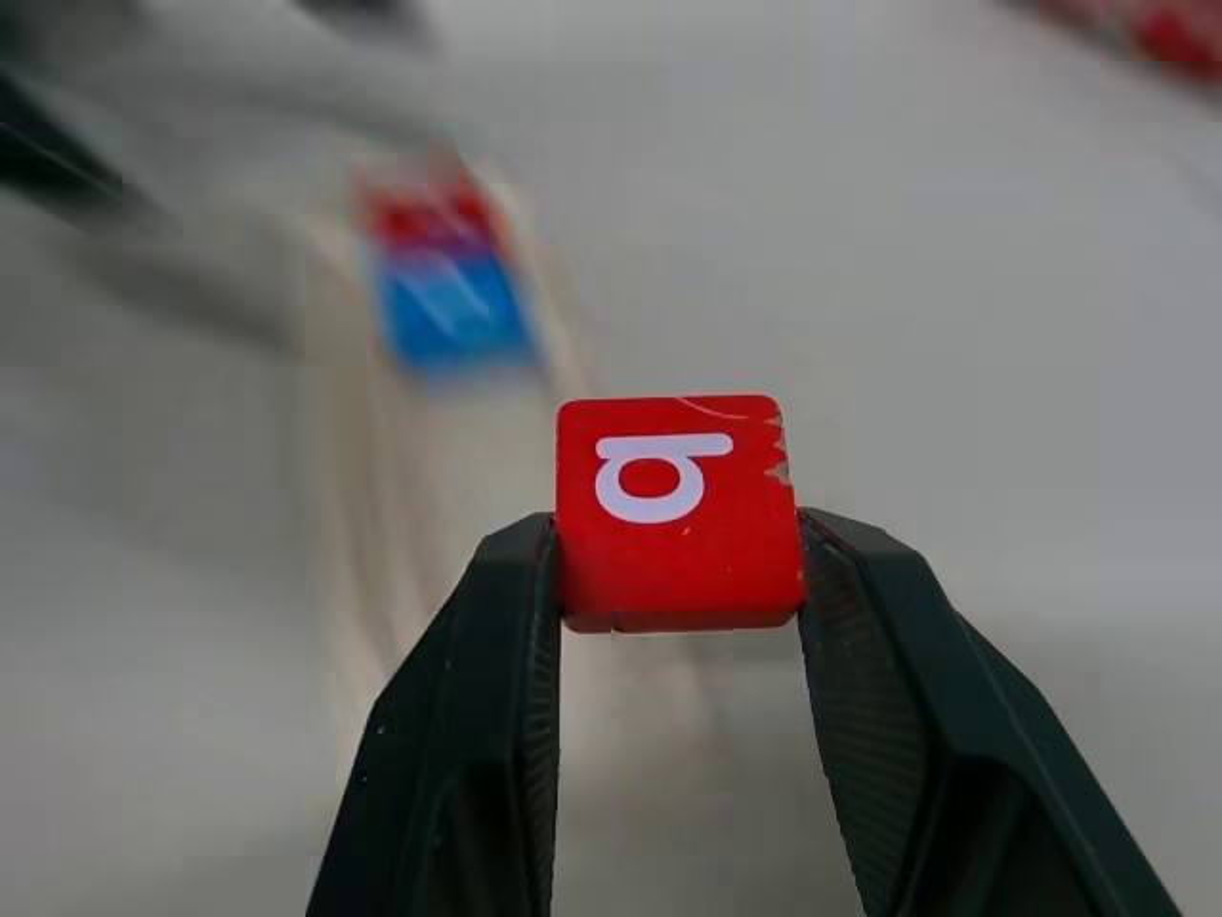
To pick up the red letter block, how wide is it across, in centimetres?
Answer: about 2.9cm
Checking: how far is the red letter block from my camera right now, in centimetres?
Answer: about 9.2cm
